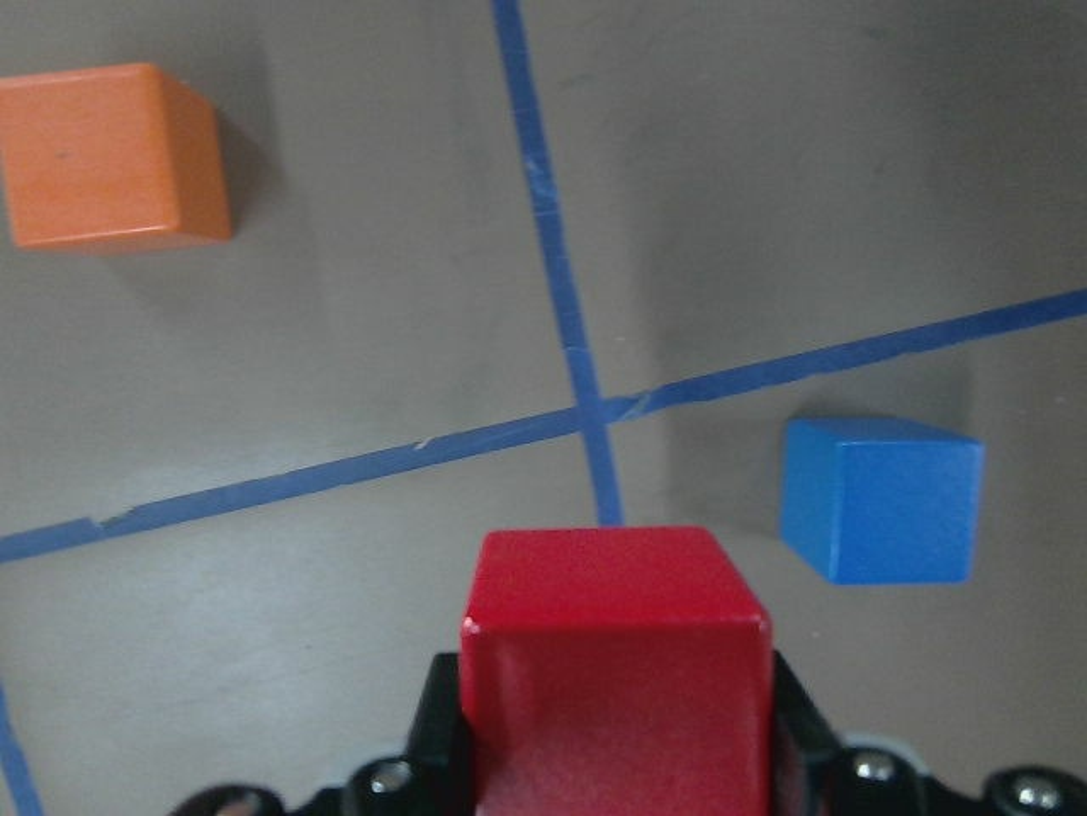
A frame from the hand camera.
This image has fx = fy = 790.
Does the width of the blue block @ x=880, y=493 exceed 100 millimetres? nope
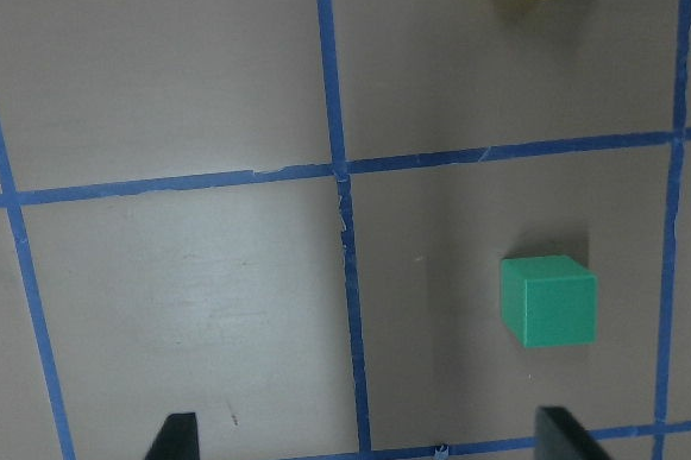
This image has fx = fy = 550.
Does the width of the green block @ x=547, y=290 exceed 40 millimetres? yep
